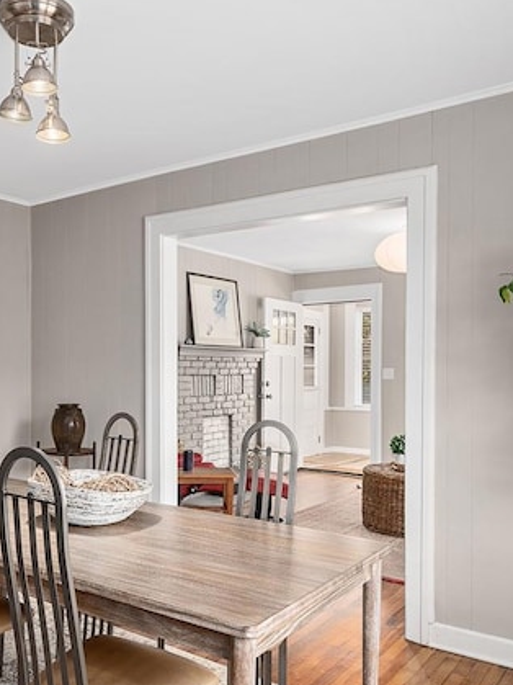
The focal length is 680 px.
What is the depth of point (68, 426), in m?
4.355
